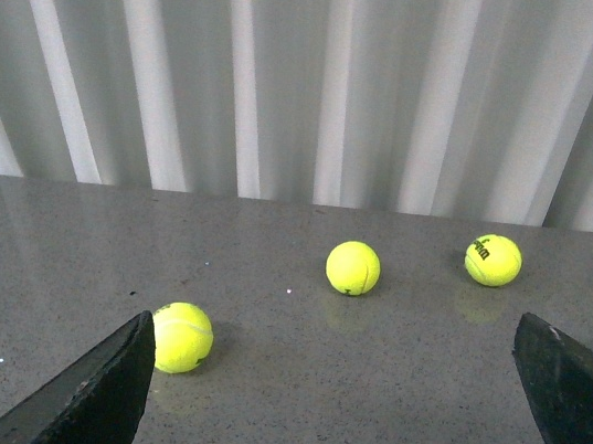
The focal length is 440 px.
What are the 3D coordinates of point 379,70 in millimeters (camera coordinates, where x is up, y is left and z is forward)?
(222, -121, 653)

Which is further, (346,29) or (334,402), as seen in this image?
(346,29)

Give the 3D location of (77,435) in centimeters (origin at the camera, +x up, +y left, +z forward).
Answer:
(-3.4, 3.5, 6.8)

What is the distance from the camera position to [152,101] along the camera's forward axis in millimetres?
699

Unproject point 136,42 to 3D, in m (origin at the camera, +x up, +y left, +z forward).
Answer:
(0.266, 0.237, 0.656)

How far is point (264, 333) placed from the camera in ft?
1.587

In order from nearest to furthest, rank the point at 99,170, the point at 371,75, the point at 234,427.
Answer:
1. the point at 234,427
2. the point at 371,75
3. the point at 99,170

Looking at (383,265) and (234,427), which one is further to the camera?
(383,265)

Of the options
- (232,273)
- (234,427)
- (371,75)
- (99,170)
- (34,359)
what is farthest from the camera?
(99,170)

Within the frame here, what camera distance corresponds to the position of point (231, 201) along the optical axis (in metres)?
0.770

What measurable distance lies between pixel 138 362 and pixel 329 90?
625mm

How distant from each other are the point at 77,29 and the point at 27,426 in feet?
2.387

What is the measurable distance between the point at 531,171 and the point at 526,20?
0.721ft

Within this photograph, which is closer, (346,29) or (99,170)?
(346,29)

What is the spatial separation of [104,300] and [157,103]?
338mm

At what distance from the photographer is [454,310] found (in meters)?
0.540

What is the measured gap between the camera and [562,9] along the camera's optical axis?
0.596 metres

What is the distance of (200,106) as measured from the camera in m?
0.705

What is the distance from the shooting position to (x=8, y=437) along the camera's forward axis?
0.200ft

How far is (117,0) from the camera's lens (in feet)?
2.108

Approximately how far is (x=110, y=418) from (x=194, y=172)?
2.344ft

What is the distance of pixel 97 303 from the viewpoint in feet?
1.664

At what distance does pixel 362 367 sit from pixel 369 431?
0.075m
